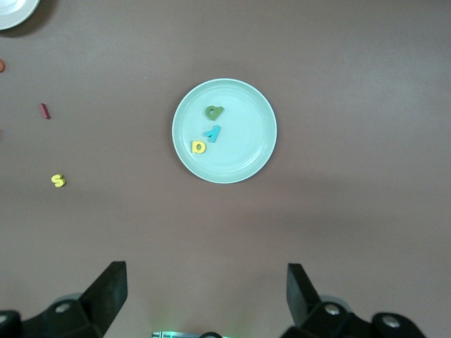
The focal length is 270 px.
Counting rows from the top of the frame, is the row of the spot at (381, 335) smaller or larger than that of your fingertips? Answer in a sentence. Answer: The row number is larger for the spot at (381, 335).
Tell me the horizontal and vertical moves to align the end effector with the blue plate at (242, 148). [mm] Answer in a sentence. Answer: Shift 44 millimetres to the right and 59 millimetres up.
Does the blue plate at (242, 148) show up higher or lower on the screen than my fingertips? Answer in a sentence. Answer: The blue plate at (242, 148) is higher in the photo.
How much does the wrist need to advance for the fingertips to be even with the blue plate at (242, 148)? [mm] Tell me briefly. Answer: 392 millimetres more.
